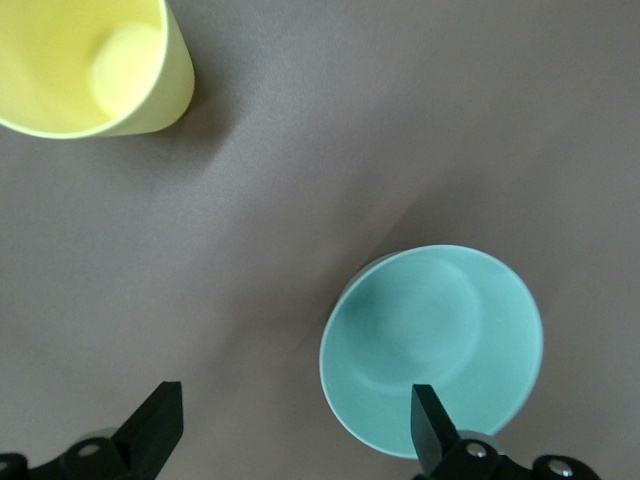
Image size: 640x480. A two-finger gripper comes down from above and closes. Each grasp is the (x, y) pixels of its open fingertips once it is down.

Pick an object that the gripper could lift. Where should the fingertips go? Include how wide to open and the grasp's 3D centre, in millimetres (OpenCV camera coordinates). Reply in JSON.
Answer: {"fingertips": [[296, 344], [352, 344]], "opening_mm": 32, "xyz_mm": [1, 57, 222]}

